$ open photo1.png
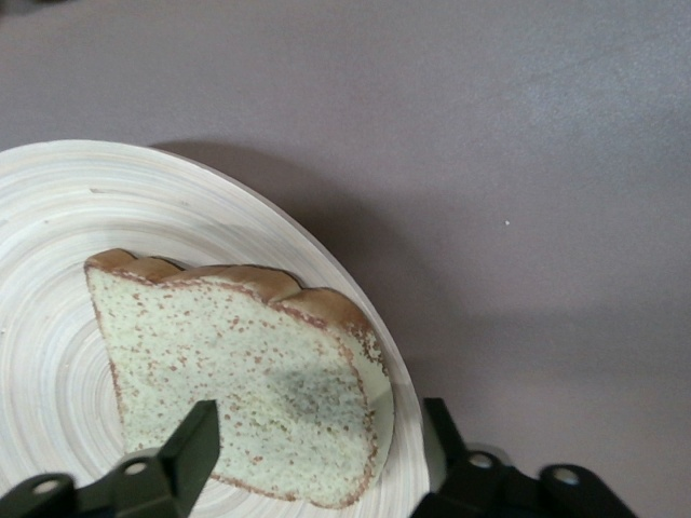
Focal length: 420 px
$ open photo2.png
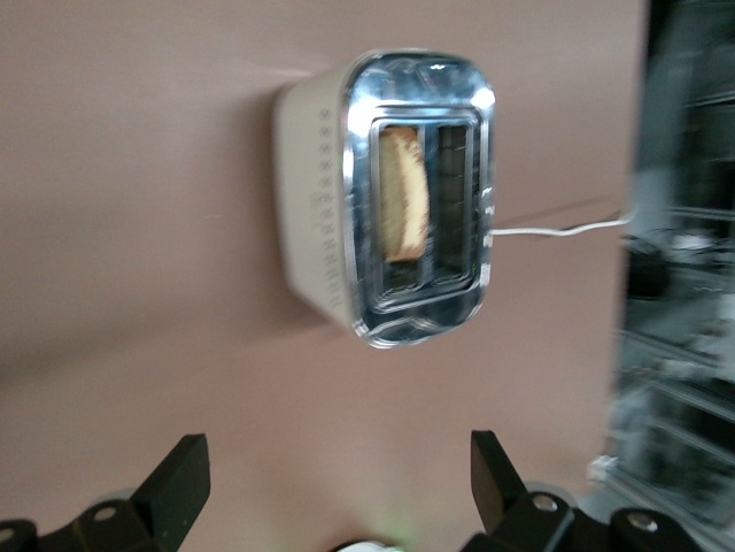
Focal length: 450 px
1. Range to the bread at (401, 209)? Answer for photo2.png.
14.4 inches
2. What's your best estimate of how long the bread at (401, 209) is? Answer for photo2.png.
4.3 inches
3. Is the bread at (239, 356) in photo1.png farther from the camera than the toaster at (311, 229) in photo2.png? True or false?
false
